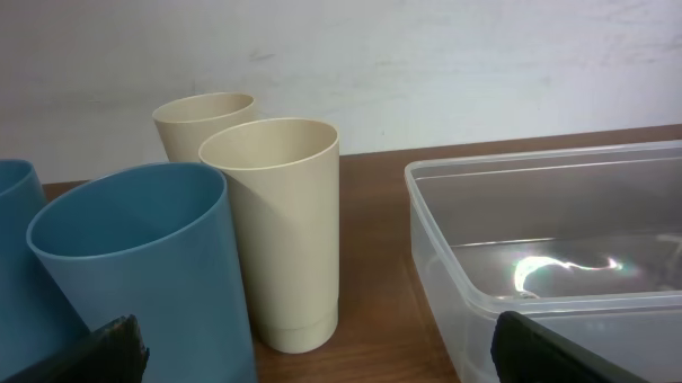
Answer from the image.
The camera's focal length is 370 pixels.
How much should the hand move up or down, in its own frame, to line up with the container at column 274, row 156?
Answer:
Down 2.2 centimeters
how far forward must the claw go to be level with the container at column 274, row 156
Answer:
About 20.7 centimeters
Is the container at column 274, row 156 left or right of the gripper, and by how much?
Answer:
Left 3.8 centimeters
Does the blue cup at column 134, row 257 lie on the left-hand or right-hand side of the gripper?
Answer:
Left
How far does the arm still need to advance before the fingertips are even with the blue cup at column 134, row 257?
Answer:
About 6.1 centimeters
